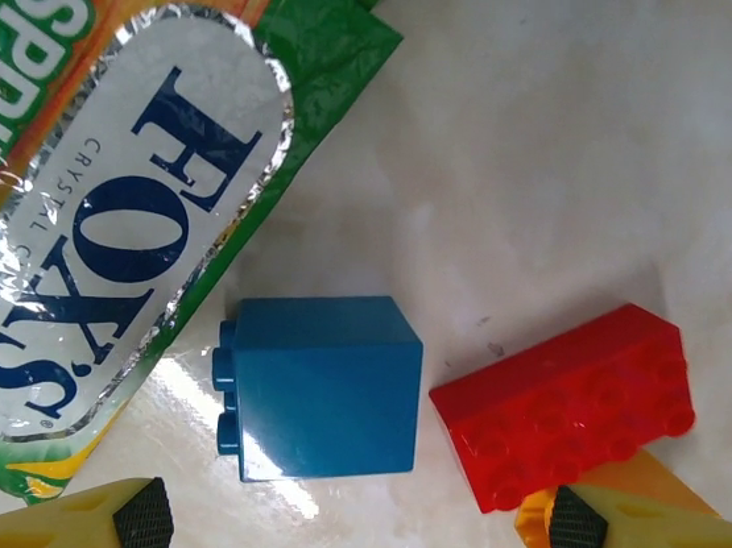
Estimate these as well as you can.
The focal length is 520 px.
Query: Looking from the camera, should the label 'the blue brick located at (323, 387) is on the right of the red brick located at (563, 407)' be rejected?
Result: Yes
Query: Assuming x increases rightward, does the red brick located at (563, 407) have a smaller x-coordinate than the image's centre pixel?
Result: No
